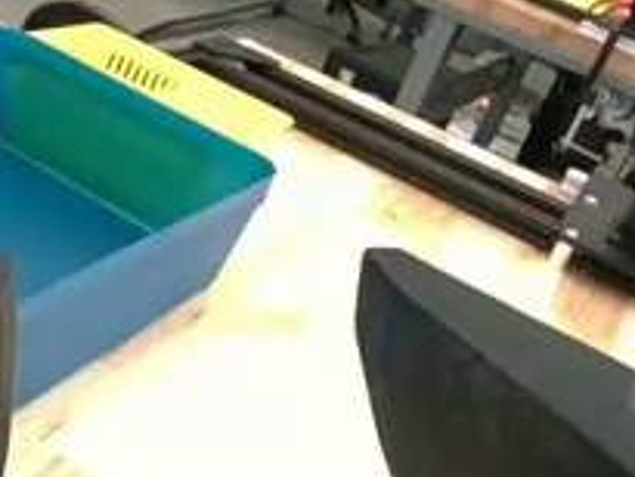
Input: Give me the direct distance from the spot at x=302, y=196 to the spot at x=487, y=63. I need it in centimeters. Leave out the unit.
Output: 204.4
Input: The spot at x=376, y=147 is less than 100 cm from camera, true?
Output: yes
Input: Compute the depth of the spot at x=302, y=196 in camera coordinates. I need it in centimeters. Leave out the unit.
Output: 68.5
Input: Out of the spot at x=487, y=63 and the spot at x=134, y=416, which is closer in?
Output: spot at x=134, y=416
